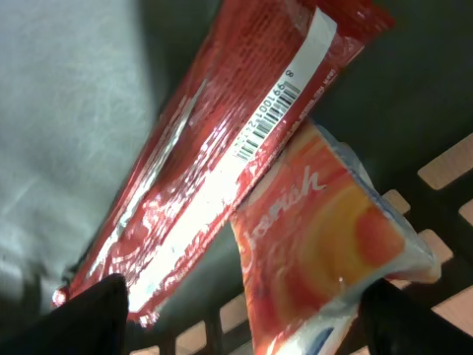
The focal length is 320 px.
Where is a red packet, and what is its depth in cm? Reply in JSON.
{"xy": [279, 47], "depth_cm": 9.7}
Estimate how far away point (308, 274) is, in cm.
8.3
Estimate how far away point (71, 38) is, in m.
0.10
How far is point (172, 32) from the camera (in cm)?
10.7
